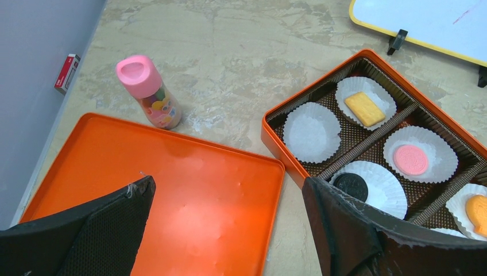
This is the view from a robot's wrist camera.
If the pink cookie were knocked directly away from the pink-capped bottle at x=137, y=74, would it slide toward the right or left edge of the picture? Answer: Right.
Which direction, right or left, in the image should the pink-capped bottle at x=137, y=74 be carried to place it onto the pink cookie? Answer: Right.
